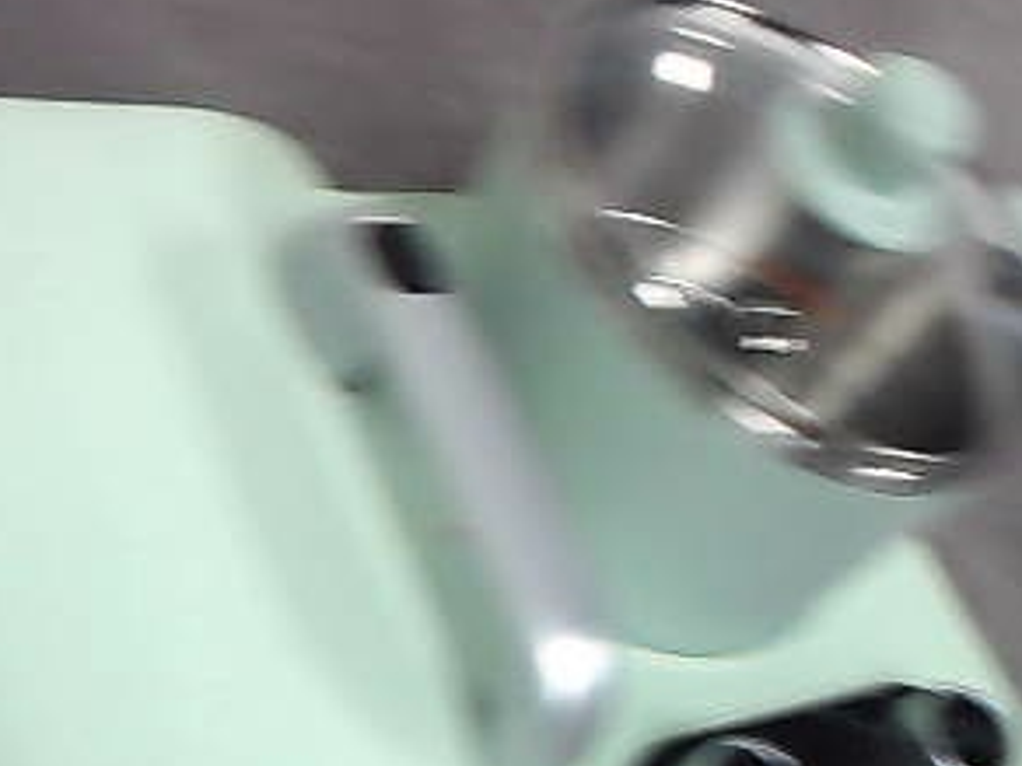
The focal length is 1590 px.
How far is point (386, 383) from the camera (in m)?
0.349
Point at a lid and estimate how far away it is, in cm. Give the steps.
Position in the image: (768, 194)
Opposite edges: (601, 12), (1017, 427)
Apparent size = sqrt((1017 - 601)^2 + (427 - 12)^2) = 588 px
Physical size: about 15.0 cm
Distance = focal length * physical size / apparent size = 1590 * 15.0 / 588 = 40.6 cm
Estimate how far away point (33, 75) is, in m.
0.517
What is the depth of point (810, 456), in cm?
35.8
